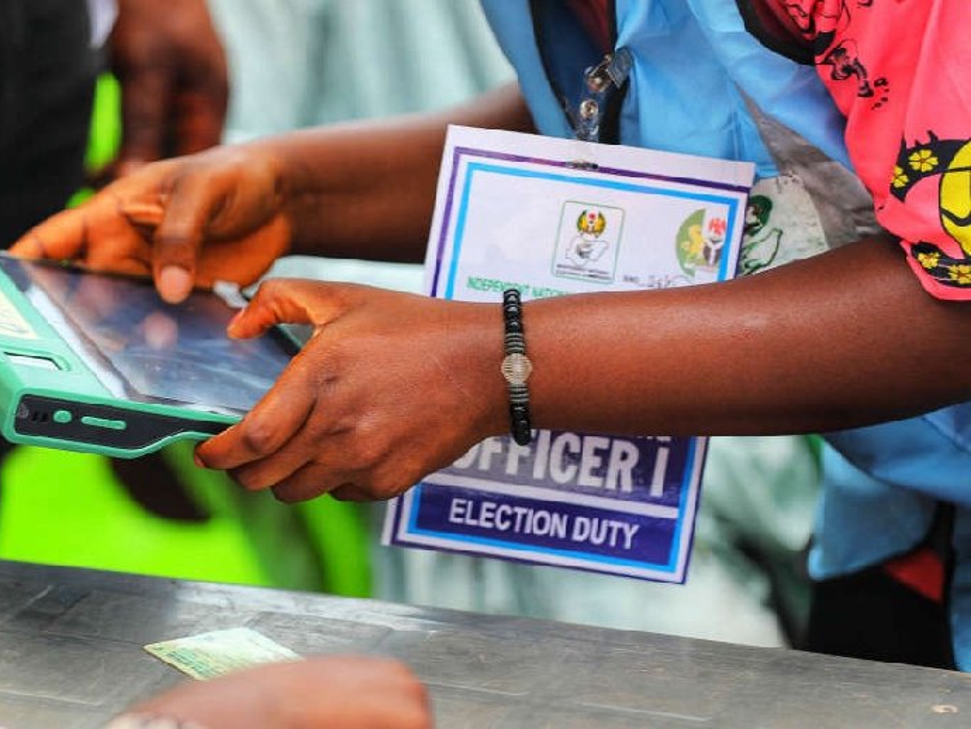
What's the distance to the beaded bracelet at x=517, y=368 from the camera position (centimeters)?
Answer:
I'd estimate 106.8 centimeters.
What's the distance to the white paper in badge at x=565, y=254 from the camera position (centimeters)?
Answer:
I'd estimate 115.1 centimeters.
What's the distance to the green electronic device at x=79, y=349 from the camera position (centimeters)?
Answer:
I'd estimate 111.1 centimeters.
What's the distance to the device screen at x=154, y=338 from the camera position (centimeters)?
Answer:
I'd estimate 116.6 centimeters.
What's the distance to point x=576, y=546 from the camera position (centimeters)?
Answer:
I'd estimate 115.0 centimeters.
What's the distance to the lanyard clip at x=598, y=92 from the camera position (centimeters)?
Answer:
I'd estimate 115.2 centimeters.
